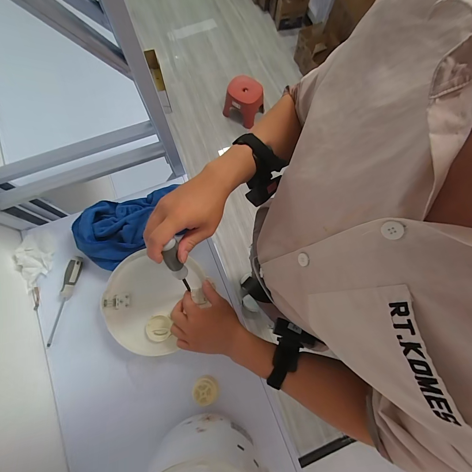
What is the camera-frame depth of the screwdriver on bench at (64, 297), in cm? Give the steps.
Edge pixels: (80, 256), (46, 345)
Physical size parallel to the image plane ≈ 20.1 cm
Size in the image = sqrt((80 - 46)^2 + (345 - 256)^2) = 95 px
Focal length ≈ 250 px
Distance = focal length * physical size / size in the image = 250 * 20.1 / 95 = 52.9 cm
